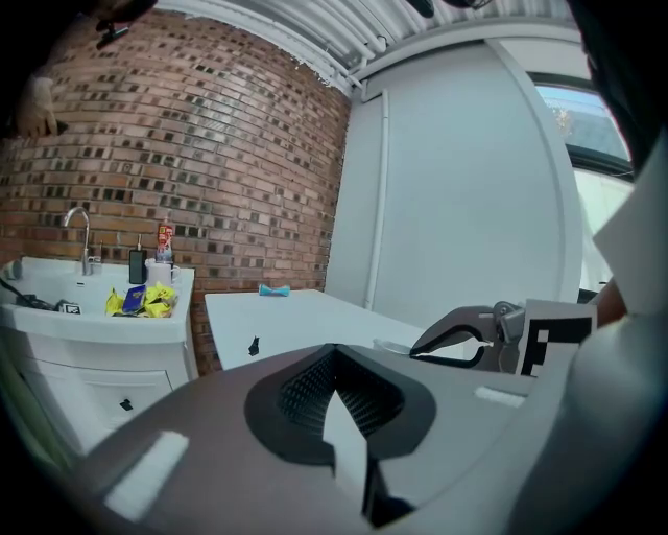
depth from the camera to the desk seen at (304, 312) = 22.1 in
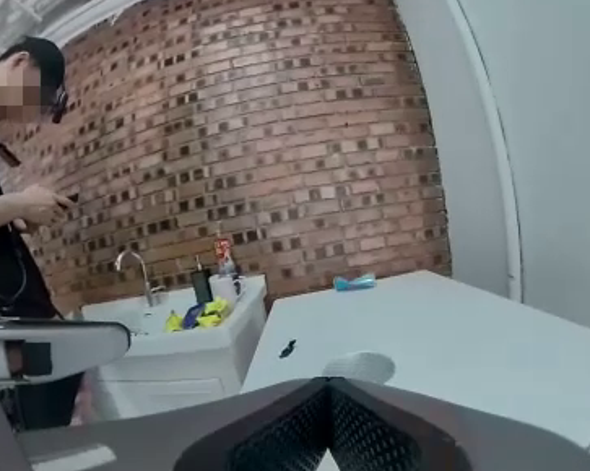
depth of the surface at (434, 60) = 31.4 in
